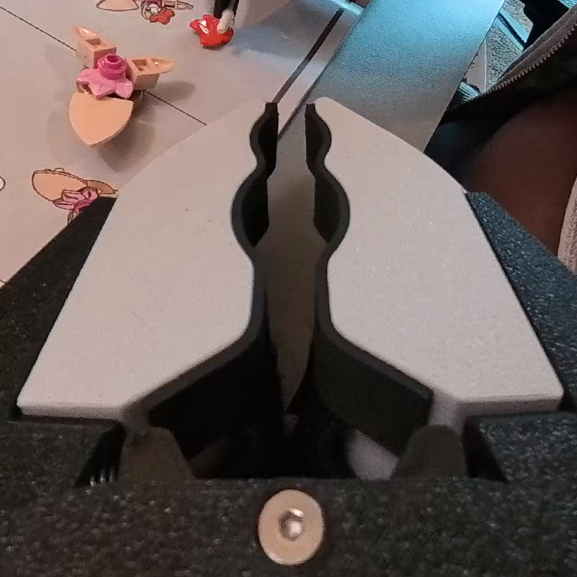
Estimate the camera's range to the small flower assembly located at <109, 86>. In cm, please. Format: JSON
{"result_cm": 14.5}
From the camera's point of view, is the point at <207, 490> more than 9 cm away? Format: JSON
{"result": false}
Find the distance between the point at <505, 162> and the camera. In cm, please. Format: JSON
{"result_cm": 20.7}
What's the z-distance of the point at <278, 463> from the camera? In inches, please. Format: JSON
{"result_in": 5.3}
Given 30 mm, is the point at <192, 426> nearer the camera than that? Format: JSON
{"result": false}
